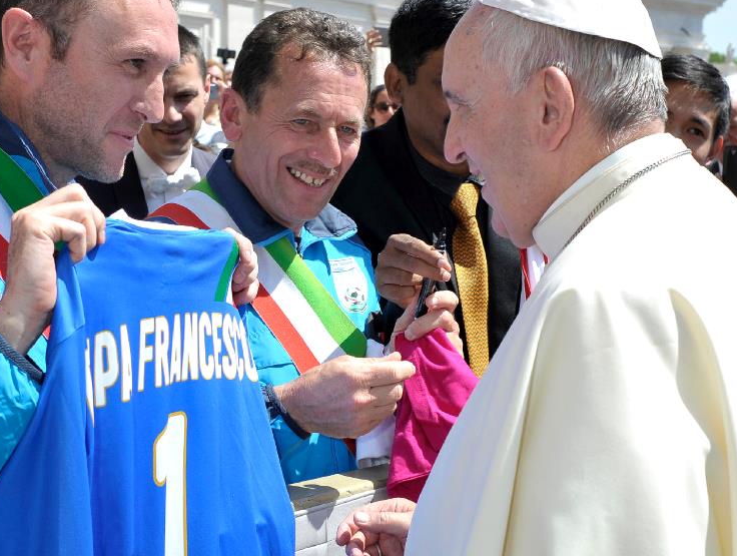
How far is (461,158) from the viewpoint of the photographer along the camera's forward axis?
2.31 m

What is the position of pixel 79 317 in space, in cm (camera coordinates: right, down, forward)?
(-53, 7, 199)

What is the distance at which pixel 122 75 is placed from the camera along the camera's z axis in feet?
8.30

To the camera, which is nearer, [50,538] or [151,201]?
[50,538]

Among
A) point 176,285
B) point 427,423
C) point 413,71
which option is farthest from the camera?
point 413,71

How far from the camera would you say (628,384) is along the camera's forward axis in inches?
64.7

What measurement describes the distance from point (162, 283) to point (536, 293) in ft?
2.68

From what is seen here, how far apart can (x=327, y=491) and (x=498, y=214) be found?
0.89 m

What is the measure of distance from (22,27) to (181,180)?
9.50ft

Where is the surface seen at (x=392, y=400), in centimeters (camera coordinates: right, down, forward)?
(6, 30, 266)

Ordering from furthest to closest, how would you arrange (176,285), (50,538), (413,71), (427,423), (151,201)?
(151,201) > (413,71) > (427,423) > (176,285) > (50,538)

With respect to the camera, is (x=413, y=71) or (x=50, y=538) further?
(x=413, y=71)

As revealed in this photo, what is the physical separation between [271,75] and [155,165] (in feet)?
7.31

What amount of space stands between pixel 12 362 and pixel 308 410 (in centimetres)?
91

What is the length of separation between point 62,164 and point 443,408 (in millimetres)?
1131

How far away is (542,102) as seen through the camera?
194 cm

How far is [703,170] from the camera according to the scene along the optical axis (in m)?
1.99

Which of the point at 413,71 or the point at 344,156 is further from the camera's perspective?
the point at 413,71

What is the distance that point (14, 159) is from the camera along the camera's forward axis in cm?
238

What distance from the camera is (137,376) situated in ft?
7.05

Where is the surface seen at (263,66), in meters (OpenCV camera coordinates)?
(-0.30, -0.61, 3.16)

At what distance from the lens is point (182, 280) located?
2.29 meters

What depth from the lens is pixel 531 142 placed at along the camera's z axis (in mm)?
1973
